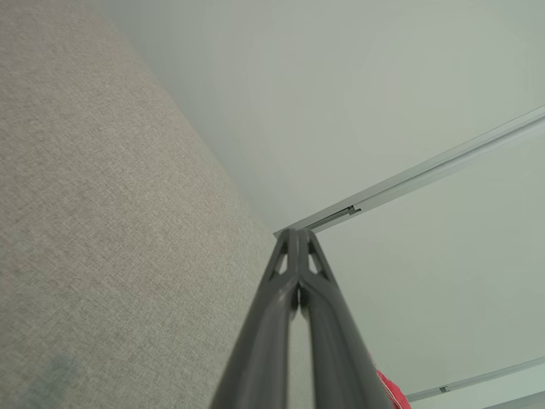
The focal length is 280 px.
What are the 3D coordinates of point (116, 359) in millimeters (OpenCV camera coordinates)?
(-89, 89, 162)

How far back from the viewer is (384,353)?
100.9 cm

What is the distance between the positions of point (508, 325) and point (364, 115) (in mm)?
972

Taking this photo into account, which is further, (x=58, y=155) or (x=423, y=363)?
(x=423, y=363)

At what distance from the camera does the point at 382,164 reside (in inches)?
26.83

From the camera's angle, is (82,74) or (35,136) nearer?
(35,136)

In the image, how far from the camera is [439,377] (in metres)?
1.055

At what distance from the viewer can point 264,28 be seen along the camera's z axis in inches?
22.45

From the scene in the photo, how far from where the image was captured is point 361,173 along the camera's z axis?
2.288ft

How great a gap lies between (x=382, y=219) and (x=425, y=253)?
0.191 metres

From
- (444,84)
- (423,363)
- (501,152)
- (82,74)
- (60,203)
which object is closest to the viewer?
(60,203)

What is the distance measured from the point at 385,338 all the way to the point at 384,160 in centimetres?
70.0

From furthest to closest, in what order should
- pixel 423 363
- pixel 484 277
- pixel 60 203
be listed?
pixel 423 363 → pixel 484 277 → pixel 60 203

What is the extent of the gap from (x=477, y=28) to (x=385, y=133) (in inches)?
10.85

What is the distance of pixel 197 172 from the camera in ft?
1.131

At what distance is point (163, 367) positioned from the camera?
182 mm

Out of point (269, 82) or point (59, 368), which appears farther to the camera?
point (269, 82)

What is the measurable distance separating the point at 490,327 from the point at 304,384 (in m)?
1.006

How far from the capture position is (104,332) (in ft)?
0.539

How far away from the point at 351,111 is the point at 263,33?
9.60 inches

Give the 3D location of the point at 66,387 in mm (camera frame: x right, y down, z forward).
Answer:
(-101, 90, 137)

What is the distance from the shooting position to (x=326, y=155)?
2.241 feet

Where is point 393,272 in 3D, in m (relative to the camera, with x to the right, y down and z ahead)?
(0.386, 0.217, 0.836)
